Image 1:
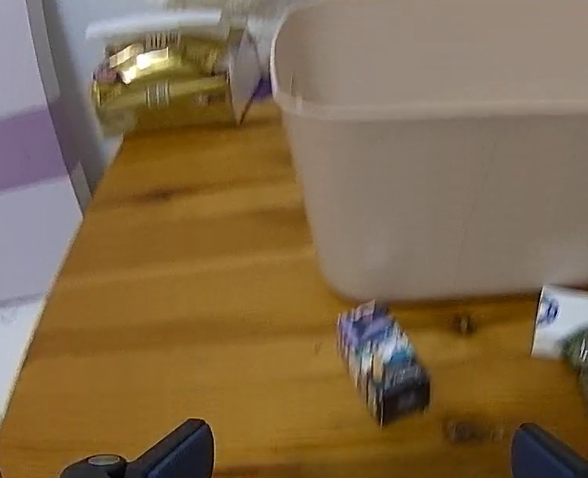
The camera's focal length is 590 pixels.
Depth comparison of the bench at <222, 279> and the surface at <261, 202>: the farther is the surface at <261, 202>.
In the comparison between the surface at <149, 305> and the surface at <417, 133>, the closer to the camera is the surface at <417, 133>.
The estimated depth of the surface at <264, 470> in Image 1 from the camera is 9.5 in.
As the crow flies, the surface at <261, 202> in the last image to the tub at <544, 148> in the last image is 8.7 in.
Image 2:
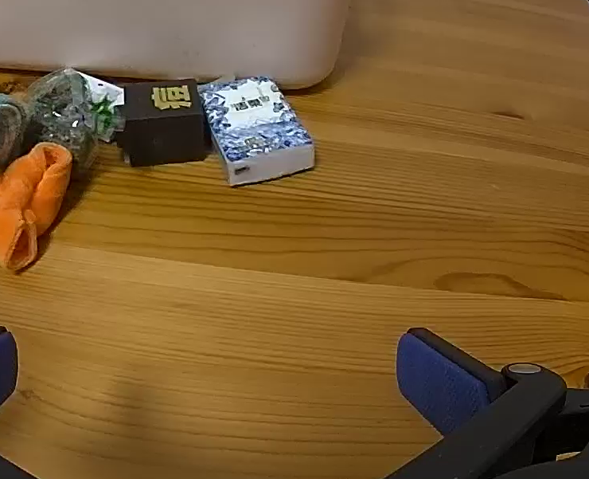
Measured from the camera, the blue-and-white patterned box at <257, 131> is 11.7 in away.
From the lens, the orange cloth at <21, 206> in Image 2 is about 9.9 in away.
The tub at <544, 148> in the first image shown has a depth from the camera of 8.8 in.
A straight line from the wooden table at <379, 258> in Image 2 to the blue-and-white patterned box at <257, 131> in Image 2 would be 3.5 in long.
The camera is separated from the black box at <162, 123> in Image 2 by 11.4 in.
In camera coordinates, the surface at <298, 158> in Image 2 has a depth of 12.0 in.
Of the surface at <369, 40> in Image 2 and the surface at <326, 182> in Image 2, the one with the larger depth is the surface at <369, 40> in Image 2.
